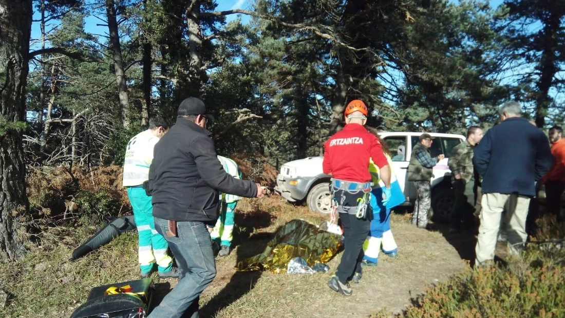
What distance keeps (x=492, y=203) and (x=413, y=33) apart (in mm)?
9843

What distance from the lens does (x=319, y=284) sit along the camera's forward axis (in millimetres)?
4352

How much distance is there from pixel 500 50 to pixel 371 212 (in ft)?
56.9

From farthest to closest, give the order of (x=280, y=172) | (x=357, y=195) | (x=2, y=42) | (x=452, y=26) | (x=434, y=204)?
(x=452, y=26) → (x=280, y=172) → (x=434, y=204) → (x=2, y=42) → (x=357, y=195)

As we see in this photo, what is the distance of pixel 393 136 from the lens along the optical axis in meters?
7.93

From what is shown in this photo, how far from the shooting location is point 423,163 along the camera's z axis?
21.8 ft

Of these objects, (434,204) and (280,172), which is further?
(280,172)

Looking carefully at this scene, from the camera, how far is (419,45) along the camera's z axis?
43.0ft

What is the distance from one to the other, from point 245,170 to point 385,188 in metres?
6.69

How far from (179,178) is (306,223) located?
118 inches

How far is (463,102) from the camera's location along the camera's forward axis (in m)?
15.9

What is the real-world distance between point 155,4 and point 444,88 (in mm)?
10267

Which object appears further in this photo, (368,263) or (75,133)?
(75,133)

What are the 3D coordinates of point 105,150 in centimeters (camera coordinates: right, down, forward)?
(-409, -19, 910)

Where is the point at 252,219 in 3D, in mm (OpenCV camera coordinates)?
(-569, 1148, 7465)

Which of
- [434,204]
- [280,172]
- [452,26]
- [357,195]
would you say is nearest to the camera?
[357,195]

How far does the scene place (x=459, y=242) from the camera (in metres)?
6.16

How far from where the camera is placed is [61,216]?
220 inches

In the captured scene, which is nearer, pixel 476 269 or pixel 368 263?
pixel 476 269

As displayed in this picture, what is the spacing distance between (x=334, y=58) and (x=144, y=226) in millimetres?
11519

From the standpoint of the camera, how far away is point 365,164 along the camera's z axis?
383 cm

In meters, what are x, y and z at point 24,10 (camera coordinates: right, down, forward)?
(-3.12, -1.80, 4.78)

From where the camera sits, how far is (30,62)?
5.77m
